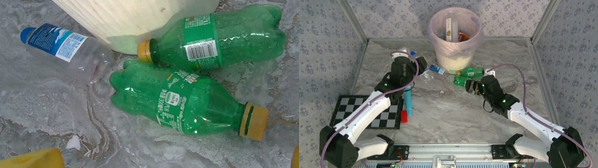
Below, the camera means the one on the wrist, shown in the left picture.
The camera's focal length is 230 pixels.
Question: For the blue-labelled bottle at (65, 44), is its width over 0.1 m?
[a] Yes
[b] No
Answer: b

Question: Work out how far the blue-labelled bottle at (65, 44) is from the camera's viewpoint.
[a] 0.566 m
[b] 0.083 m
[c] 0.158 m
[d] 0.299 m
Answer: d

